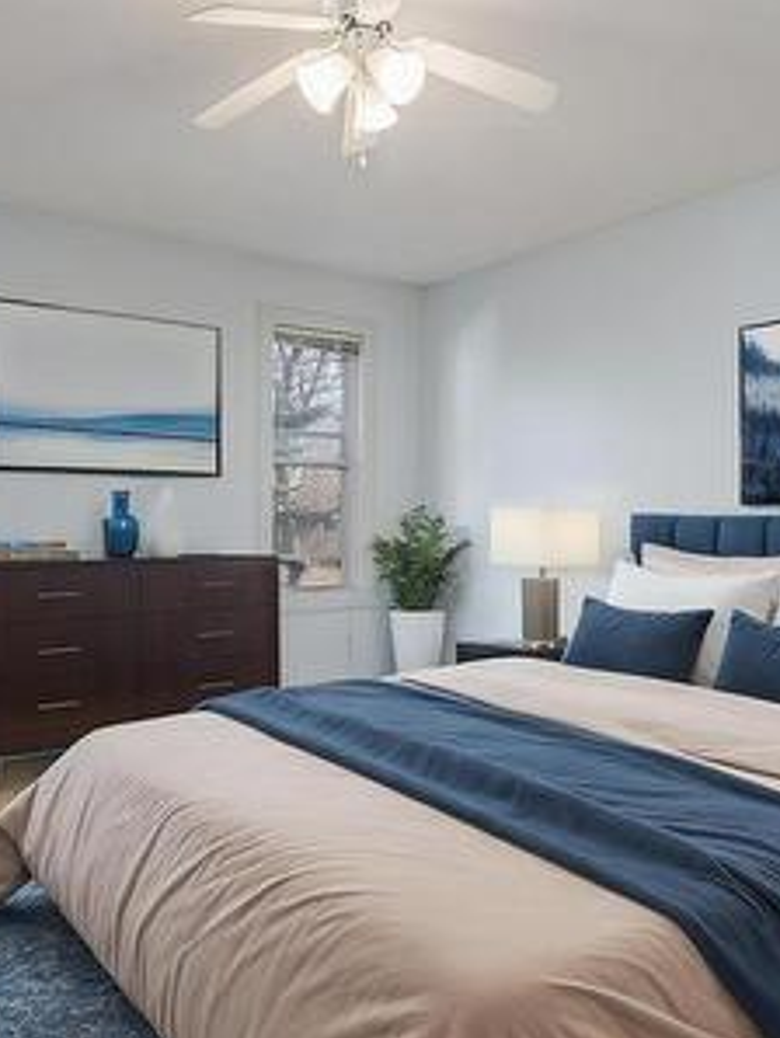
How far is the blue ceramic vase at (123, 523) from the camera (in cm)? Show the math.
Edges: (121, 489), (121, 558)
Real span ≈ 32.2 cm
Span in pixels = 558 − 489 = 69 px
Focal length ≈ 960 px
Distance from the camera = focal length × real span / span in pixels = 960 × 32.2 / 69 = 448.0 cm
